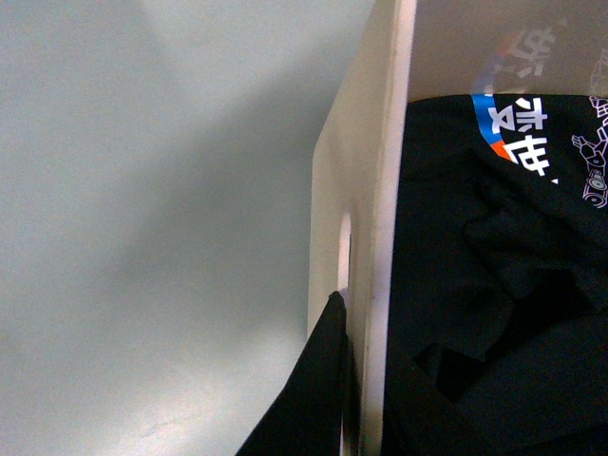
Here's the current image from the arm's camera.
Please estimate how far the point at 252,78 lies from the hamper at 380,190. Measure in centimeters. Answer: 29.9
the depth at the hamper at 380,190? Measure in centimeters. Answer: 6.6
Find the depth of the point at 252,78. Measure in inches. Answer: 13.0
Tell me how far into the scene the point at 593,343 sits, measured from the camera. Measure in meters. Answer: 0.231
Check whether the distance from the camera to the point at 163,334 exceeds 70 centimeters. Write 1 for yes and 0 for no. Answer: 0
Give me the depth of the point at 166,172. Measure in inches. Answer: 12.4
